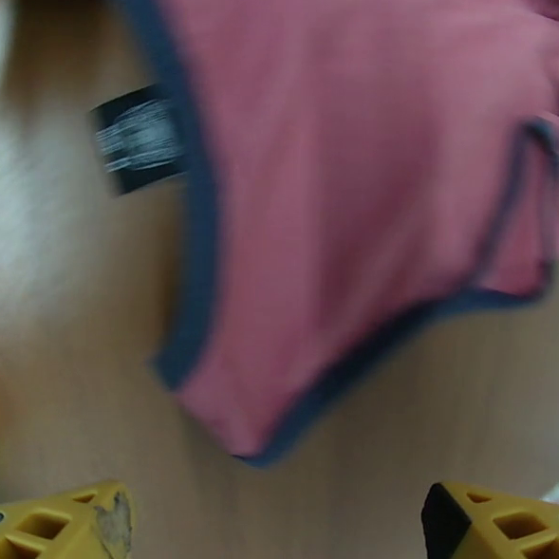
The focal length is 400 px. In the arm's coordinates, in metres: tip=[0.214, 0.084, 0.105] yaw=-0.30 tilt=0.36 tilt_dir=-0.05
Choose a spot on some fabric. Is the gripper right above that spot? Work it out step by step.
Fabric: at (365, 124)
Spot straight below the gripper: (221, 335)
Error right in the image: about 0.068 m
Error up in the image: about 0.087 m
Image right, in the arm's axes = (cos(yaw), sin(yaw)) = (cos(-0.30), sin(-0.30)) = (0.955, -0.296)
Image up, in the arm's axes = (-sin(yaw), cos(yaw)) = (0.296, 0.955)
Move = error right * image right + error up * image up = 0.068 * (0.955, -0.296) + 0.087 * (0.296, 0.955) = (0.091, 0.063) m
Target = tip + move = (0.214, 0.084) + (0.091, 0.063) = (0.305, 0.147) m
Length of the move = sqrt(0.091^2 + 0.063^2) = 0.111 m
Lined up (within 0.02 m)? 0.111 >= 0.02, so no
